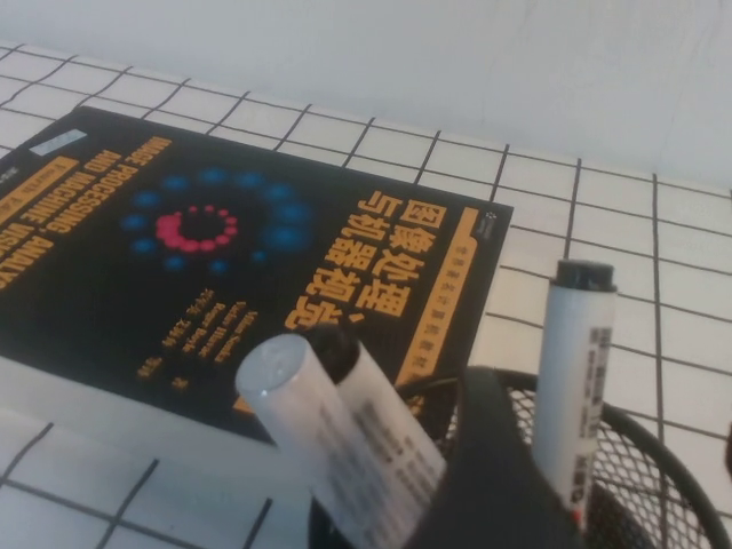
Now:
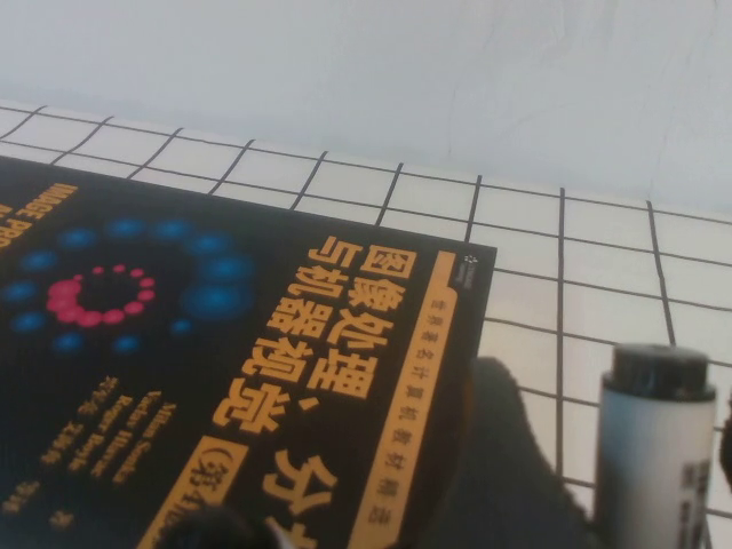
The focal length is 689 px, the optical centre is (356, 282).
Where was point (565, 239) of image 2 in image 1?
[576, 204]
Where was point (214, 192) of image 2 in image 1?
[278, 149]
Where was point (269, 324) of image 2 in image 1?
[326, 257]
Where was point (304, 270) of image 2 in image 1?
[355, 217]
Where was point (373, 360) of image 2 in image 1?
[407, 289]
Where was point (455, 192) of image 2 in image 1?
[484, 159]
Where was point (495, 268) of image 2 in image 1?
[512, 224]
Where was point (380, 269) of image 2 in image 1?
[416, 219]
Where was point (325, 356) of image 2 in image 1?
[370, 284]
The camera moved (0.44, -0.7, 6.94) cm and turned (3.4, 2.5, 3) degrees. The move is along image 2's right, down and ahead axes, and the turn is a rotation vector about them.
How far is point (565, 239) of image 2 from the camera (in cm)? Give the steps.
Match in image 1: (576, 204)
Lens distortion: small
Without the rotation = (576, 204) rotated by (-3.4, -2.5, -3) degrees = (539, 235)
Shift in x = 539 − 565 = -26 px
Pixels from centre = 539 − 356 = 183 px
Depth = (focal length × move right − pixels from centre × move ahead) / shift = (689 × 0.44 − 183 × 6.94) / (-26) = (303.16 − 1270.02) / (-26) = -966.86 / (-26) = 37.2 cm
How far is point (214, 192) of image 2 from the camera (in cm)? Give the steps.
Match in image 1: (278, 149)
Lens distortion: small
Without the rotation = (278, 149) rotated by (-3.4, -2.5, -3) degrees = (242, 195)
Shift in x = 242 − 214 = 28 px
Pixels from centre = 242 − 356 = -114 px
Depth = (focal length × move right − pixels from centre × move ahead) / shift = (689 × 0.44 − (-114) × 6.94) / 28 = (303.16 − (-791.16)) / 28 = 1094.32 / 28 = 39.1 cm
